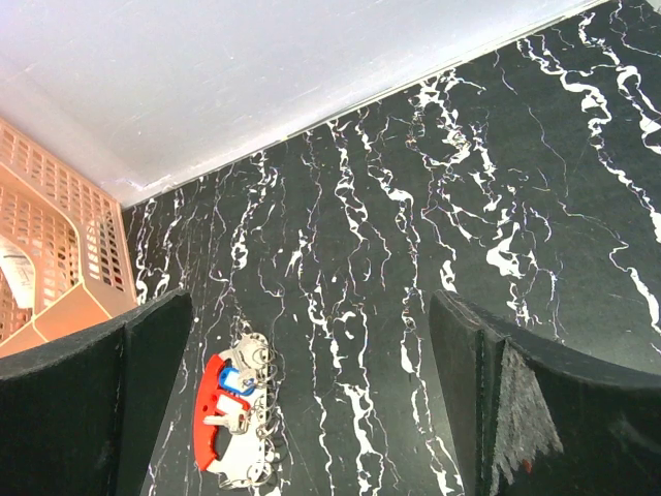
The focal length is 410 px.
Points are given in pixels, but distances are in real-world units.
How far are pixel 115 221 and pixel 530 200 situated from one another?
615 millimetres

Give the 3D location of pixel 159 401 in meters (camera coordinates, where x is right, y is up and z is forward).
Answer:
(-0.051, -0.044, 0.119)

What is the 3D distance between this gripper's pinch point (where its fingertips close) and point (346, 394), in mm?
259

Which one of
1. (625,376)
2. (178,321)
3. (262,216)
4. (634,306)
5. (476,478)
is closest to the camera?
(625,376)

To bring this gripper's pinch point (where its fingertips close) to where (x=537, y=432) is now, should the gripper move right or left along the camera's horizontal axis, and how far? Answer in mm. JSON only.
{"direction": "right", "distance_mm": 46}

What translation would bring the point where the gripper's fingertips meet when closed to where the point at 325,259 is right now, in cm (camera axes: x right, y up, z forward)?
(0.2, 0.8, 31.7)

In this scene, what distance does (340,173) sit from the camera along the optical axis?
525 mm

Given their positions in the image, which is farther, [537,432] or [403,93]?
[403,93]

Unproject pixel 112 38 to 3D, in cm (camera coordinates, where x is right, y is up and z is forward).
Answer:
(-27.5, 26.7, 50.4)

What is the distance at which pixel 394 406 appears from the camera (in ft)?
1.171

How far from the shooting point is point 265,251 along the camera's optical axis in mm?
513

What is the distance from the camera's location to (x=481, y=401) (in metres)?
0.101

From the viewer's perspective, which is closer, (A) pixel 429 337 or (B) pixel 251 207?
(A) pixel 429 337

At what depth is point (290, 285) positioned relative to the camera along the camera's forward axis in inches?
18.48

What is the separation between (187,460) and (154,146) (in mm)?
462

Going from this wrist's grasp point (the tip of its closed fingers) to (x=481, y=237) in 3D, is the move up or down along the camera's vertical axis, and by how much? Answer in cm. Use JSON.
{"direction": "up", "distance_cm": 3.1}

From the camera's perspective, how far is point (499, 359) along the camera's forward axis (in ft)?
0.296

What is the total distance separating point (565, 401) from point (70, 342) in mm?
103

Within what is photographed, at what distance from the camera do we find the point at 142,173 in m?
0.681

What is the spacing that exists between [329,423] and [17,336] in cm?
41.7

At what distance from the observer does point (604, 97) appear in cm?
41.5

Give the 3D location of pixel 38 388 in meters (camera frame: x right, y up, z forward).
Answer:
(-0.050, -0.023, 0.069)

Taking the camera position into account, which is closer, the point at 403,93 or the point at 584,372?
the point at 584,372

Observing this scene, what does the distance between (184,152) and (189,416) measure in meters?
0.408

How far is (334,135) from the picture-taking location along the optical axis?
0.565 meters

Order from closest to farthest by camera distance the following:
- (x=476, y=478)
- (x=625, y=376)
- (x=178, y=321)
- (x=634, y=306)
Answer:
(x=625, y=376) < (x=476, y=478) < (x=178, y=321) < (x=634, y=306)

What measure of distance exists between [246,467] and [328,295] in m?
0.186
